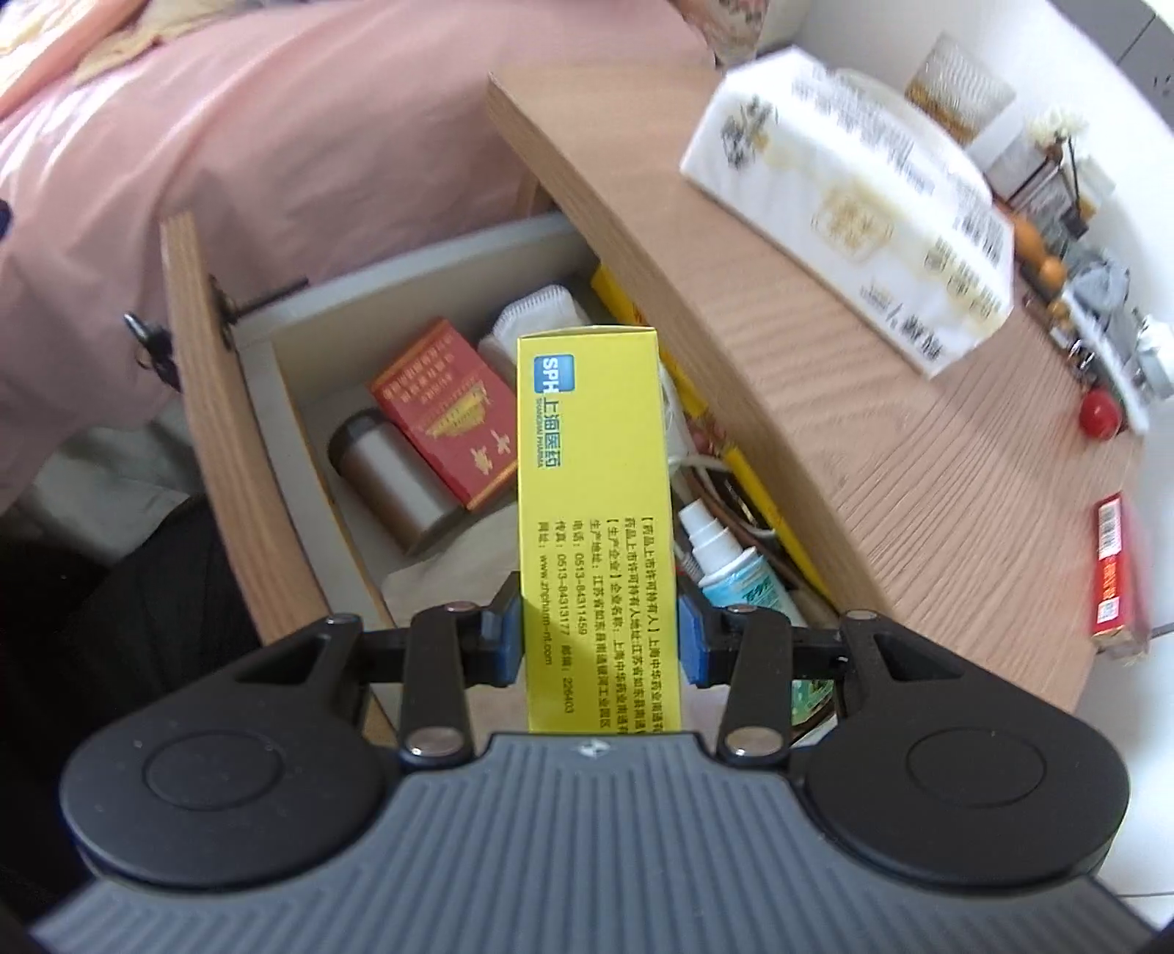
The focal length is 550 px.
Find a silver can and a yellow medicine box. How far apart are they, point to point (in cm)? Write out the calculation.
Silver can: at (389, 478), depth ≈ 28.6 cm
Yellow medicine box: at (591, 470), depth ≈ 12.6 cm
Offset across the image ≈ 11.3 cm
Depth offset = 28.6 − 12.6 = 16.0 cm
Distance = √(offset across the image² + depth offset²) = √(11.3² + 16.0²) = 19.6 cm
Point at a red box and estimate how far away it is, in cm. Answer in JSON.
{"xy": [445, 415], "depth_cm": 30.8}
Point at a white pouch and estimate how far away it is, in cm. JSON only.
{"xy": [533, 312], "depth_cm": 32.1}
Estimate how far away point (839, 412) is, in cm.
23.0
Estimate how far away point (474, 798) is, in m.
0.05
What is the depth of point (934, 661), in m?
0.07
